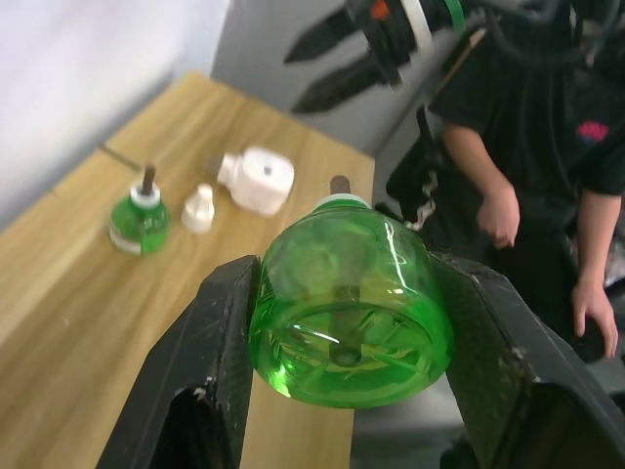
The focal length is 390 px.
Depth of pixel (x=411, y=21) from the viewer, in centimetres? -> 25.1
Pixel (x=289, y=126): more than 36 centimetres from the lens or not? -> Yes.
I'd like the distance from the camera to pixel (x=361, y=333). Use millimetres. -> 79
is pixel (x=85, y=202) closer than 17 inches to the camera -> Yes.
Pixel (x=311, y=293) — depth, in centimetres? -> 7.5
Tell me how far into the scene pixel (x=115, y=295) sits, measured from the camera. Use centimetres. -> 27.0
